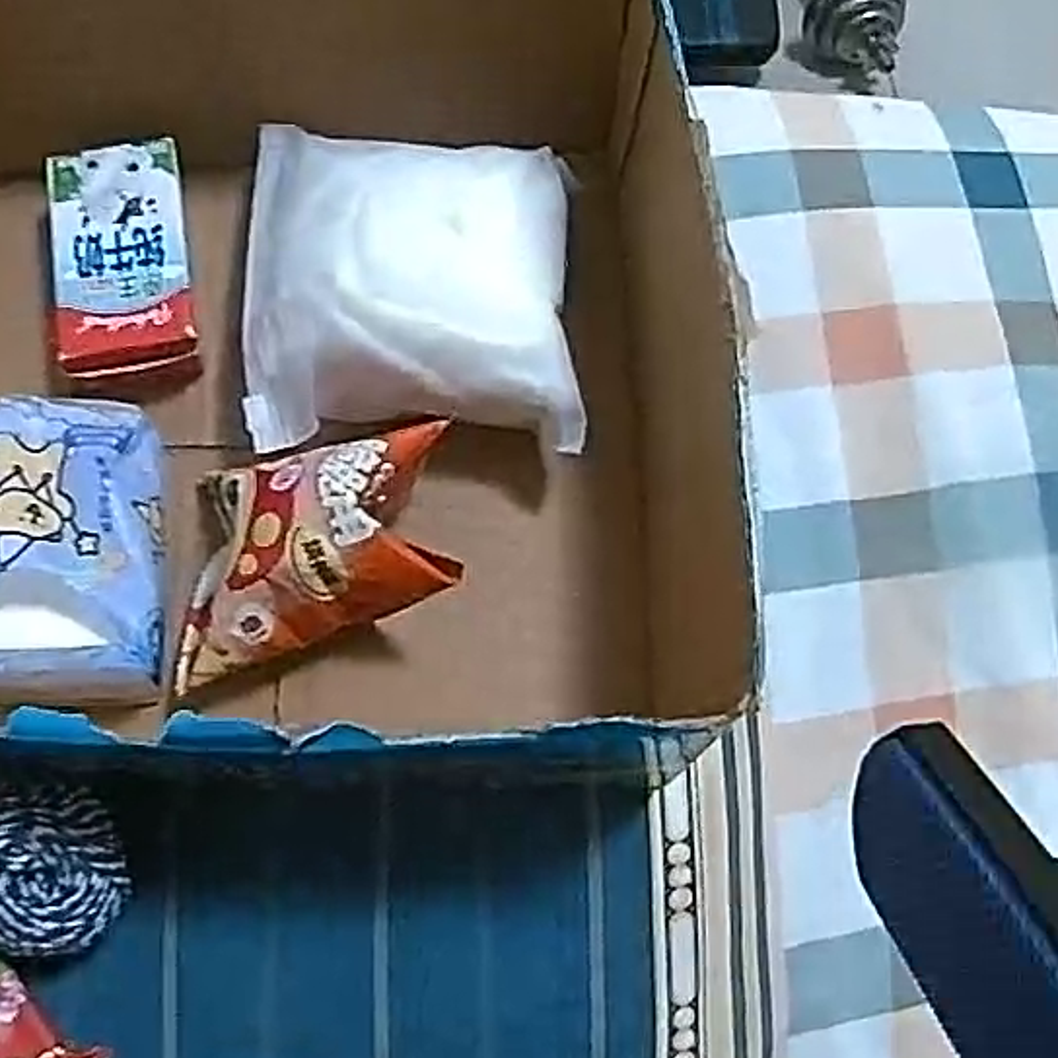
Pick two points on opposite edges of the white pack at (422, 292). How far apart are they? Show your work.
True size ≈ 10.7 cm
Endpoints: (244, 288), (565, 296)
Size in pixels = √((565 - 244)² + (296 - 288)²) = 321 px
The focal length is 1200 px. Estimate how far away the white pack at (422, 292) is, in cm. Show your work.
Depth = focal length · true size / size in pixels = 1200 · 10.7 / 321 = 40.0 cm
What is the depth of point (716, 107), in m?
0.469
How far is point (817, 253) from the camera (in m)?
0.436
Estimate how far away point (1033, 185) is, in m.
0.442
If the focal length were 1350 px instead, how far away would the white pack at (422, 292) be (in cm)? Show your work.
Depth = focal length · true size / size in pixels = 1350 · 10.7 / 321 = 45.0 cm
